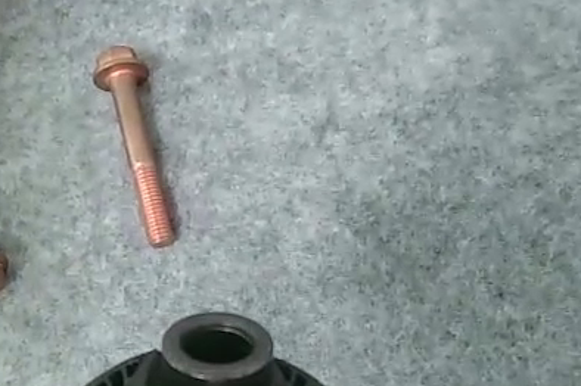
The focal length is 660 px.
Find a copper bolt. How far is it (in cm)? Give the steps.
Position in the image: (123, 72)
Opposite edges: (111, 47), (175, 235)
Size in the image = √((175 - 111)² + (235 - 47)²) = 199 px
Actual size ≈ 7.2 cm
Distance from the camera = focal length × actual size / size in the image = 660 × 7.2 / 199 = 23.9 cm
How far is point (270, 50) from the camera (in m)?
0.24
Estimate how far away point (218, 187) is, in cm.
23.8
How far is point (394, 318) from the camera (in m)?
0.21
